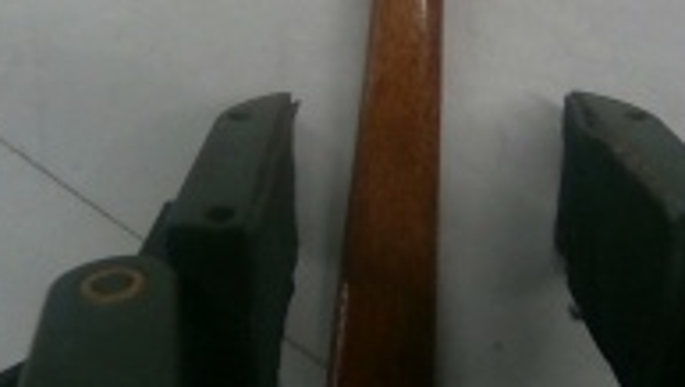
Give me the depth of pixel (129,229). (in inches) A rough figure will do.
5 in from the camera.
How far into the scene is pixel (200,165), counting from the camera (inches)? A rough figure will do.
I'd say 3 in.
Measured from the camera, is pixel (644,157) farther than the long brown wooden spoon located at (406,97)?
No
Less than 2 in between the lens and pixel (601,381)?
No
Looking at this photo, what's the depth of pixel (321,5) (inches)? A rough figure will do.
Somewhere near 4 in.
